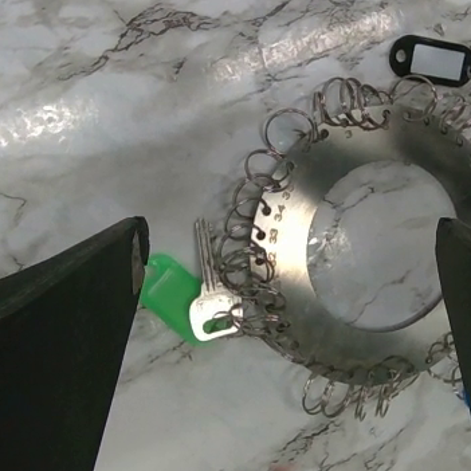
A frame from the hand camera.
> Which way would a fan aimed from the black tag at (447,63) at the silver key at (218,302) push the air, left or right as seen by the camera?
left
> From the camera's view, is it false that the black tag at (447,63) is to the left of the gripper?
yes
